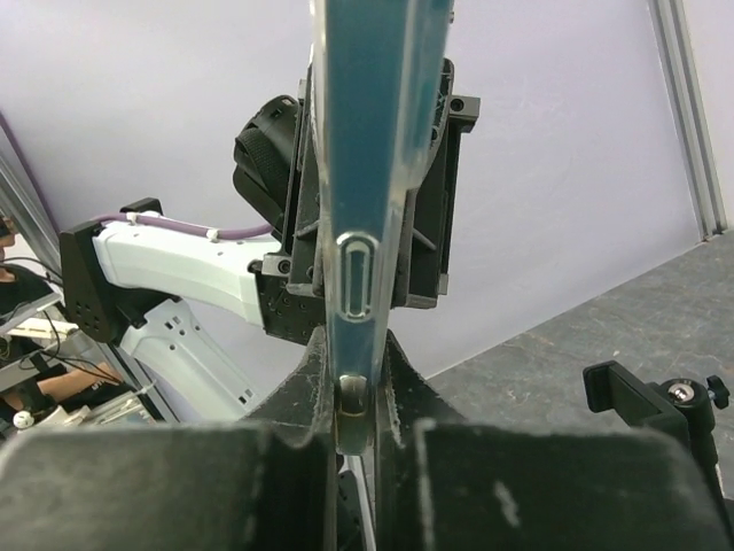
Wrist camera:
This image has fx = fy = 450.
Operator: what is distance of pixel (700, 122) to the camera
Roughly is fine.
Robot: 74 cm.
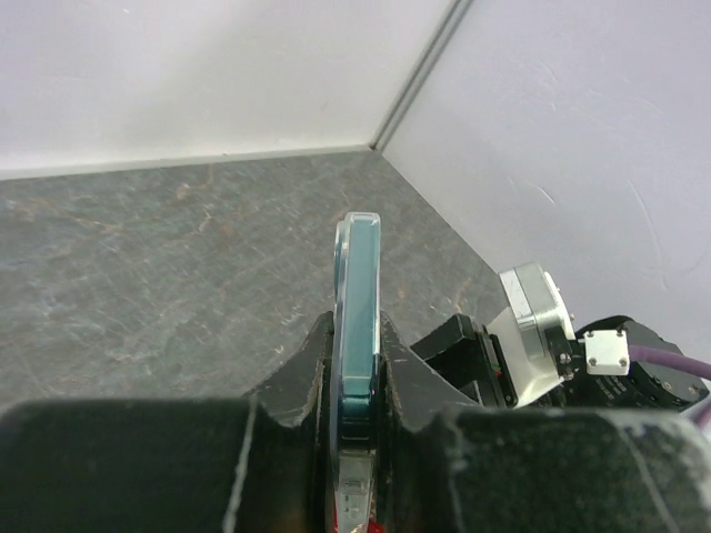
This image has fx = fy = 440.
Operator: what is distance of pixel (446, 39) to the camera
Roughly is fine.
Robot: 85 cm.
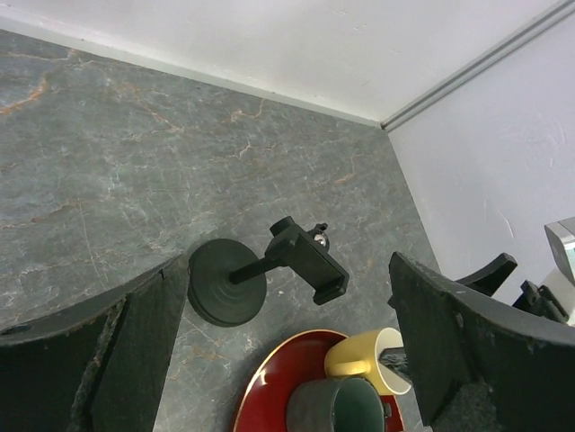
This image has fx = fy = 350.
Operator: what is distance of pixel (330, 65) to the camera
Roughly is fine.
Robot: 67 cm.
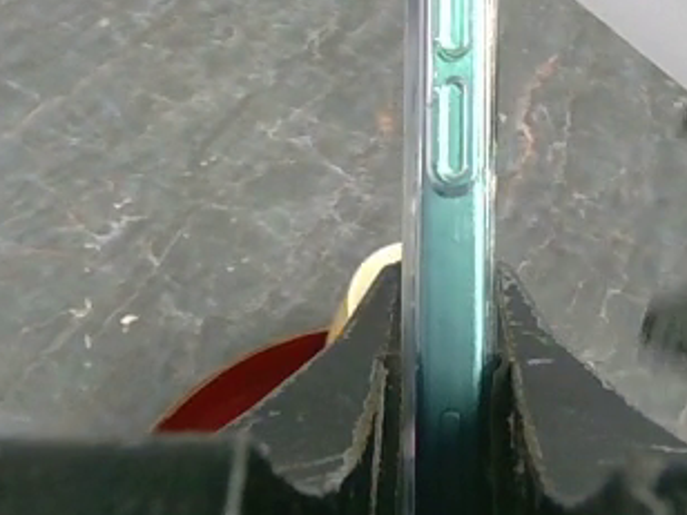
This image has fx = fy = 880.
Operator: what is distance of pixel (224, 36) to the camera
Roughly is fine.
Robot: 62 cm.
